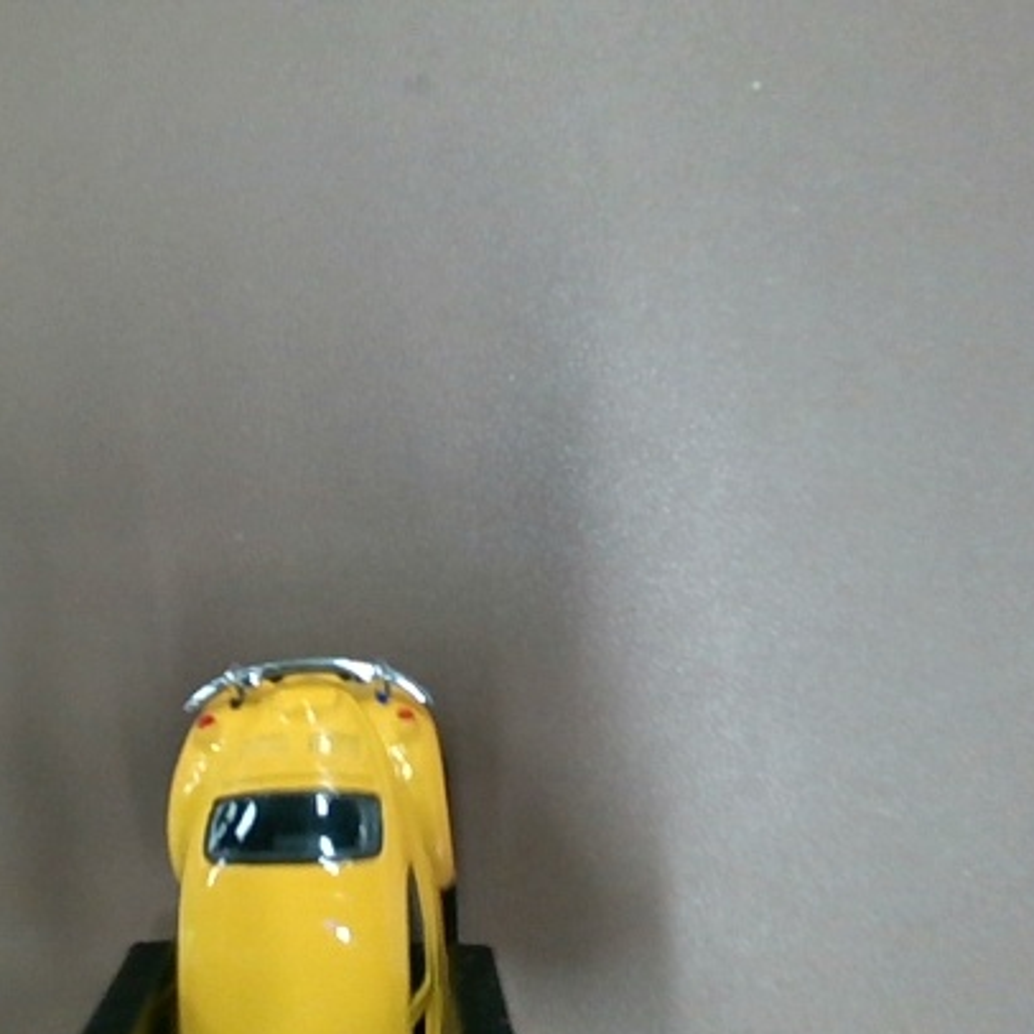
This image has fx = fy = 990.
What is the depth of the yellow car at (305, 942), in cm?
15.0
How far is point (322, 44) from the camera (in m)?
0.166
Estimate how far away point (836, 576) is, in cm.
16.1
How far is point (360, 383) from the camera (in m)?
0.168
